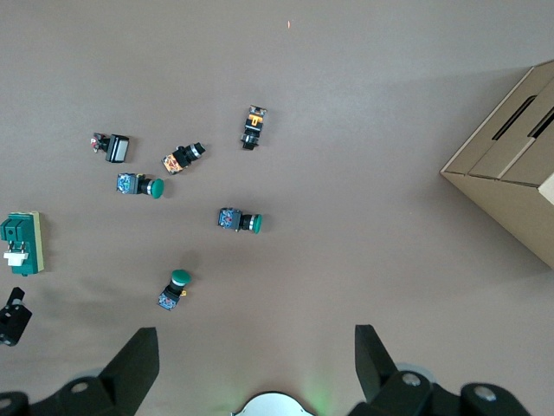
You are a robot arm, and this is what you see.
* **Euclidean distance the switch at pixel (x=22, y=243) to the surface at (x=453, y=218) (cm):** 82.7
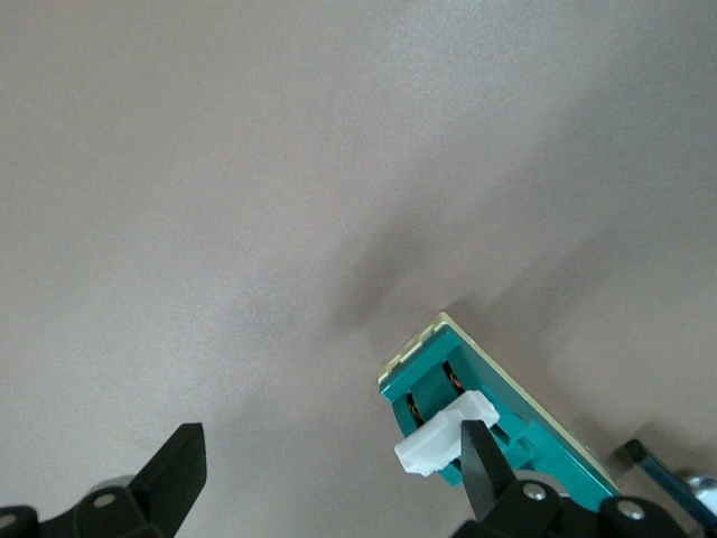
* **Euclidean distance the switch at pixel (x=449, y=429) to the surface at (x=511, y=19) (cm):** 17.0
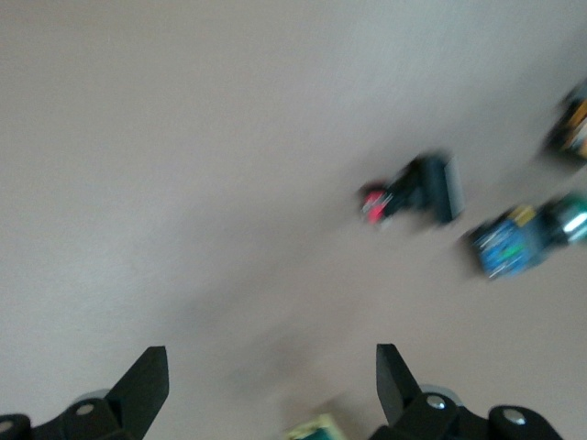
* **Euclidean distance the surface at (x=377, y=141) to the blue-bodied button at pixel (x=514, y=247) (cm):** 12.2
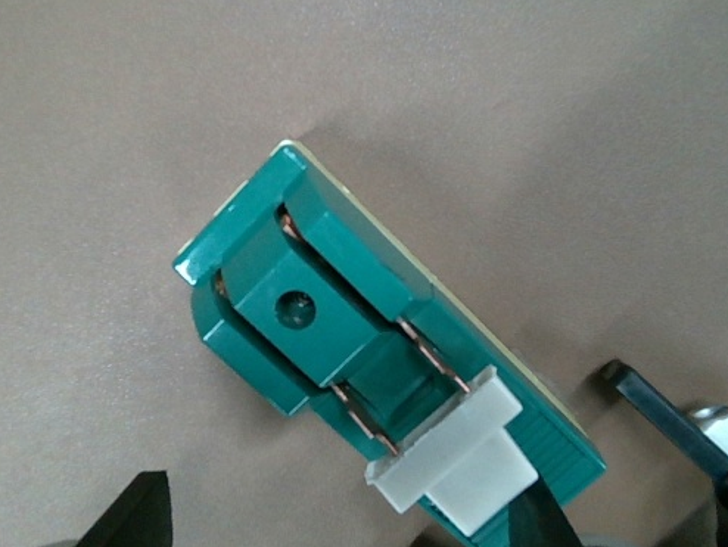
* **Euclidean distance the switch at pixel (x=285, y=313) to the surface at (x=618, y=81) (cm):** 11.1
